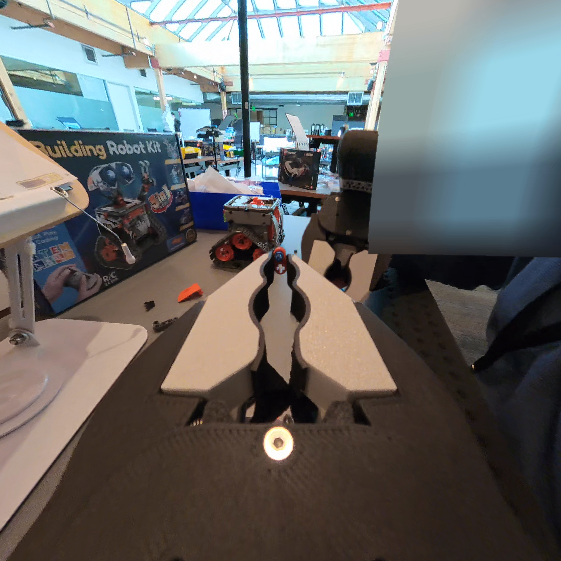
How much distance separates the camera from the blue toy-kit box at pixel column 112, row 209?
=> 378 mm
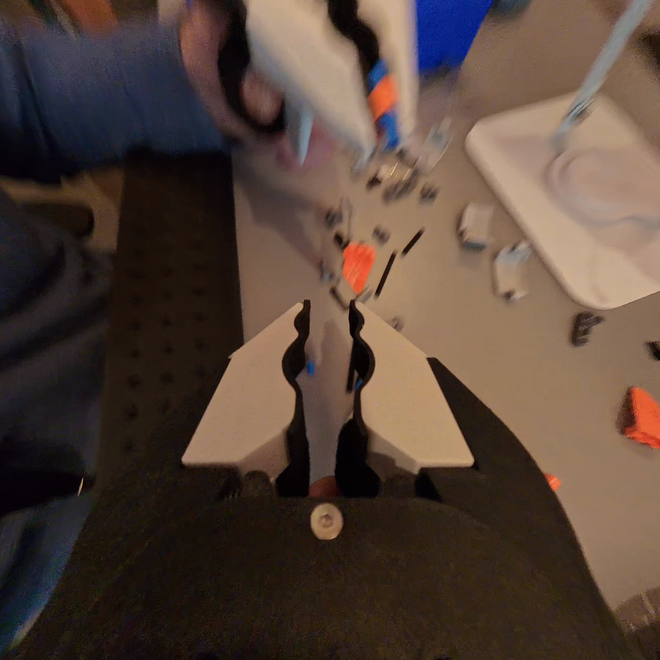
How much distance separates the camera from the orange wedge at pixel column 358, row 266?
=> 246 mm
